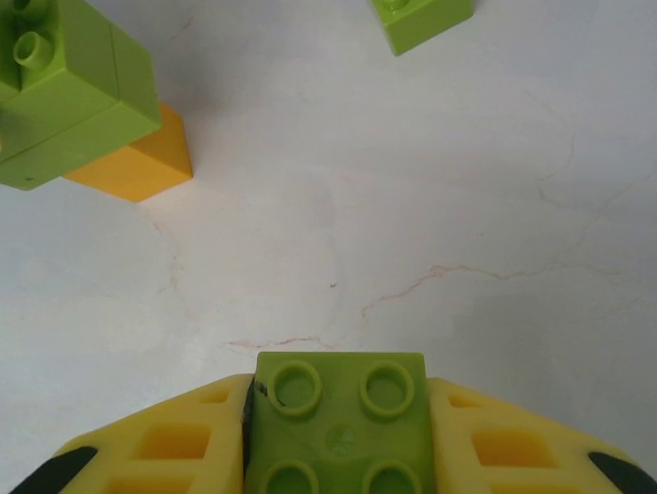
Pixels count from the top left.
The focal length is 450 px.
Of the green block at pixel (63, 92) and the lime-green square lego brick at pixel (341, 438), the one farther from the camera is the green block.
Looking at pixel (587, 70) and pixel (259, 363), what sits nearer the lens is pixel (259, 363).
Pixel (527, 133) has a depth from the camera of 14.7 centimetres.
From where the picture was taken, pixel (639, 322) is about 12.8 centimetres away.
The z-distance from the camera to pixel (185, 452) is 7.2 centimetres.
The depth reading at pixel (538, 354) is 13.5 centimetres.
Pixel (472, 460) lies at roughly 6.2 centimetres from the camera.
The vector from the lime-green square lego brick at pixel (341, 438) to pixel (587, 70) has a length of 14.1 centimetres.
